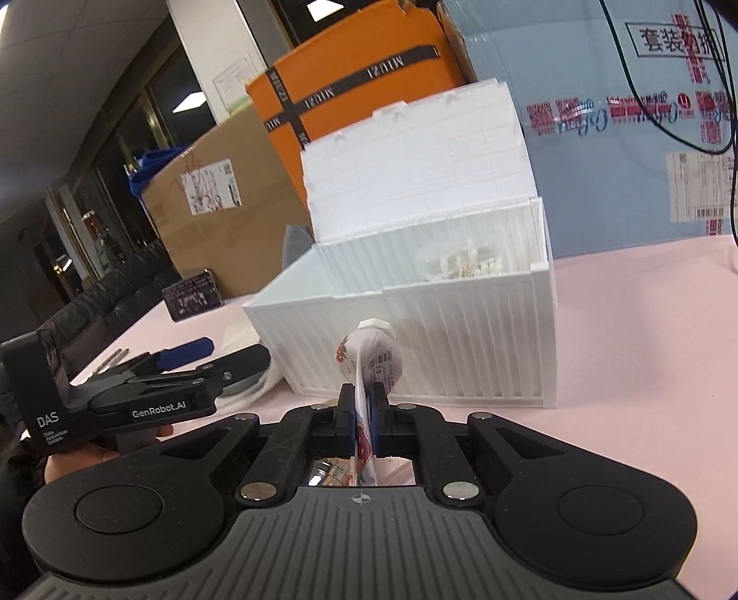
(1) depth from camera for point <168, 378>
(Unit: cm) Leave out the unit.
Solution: 18.3
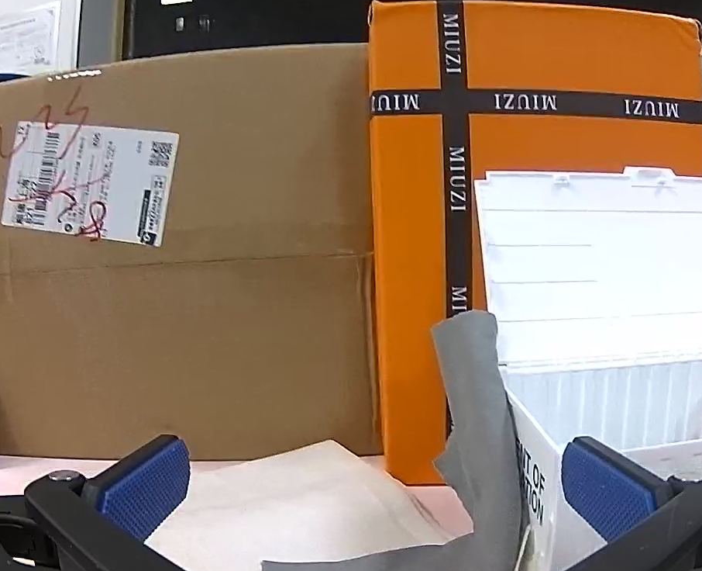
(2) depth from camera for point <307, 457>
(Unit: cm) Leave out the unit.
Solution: 36.2
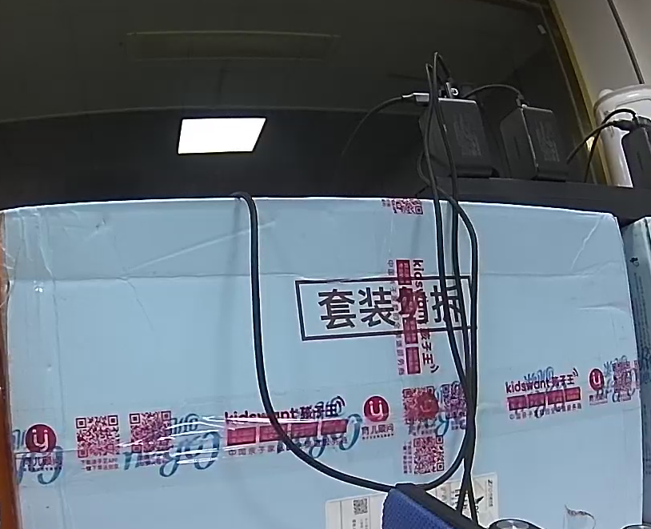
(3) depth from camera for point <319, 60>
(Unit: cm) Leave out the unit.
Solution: 307.0
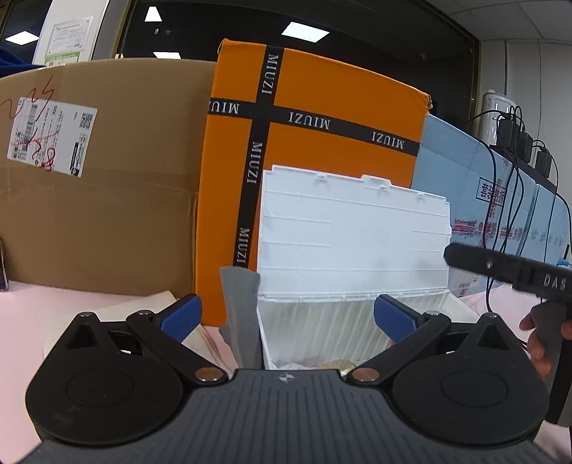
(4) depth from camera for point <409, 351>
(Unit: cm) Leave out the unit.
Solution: 7.0
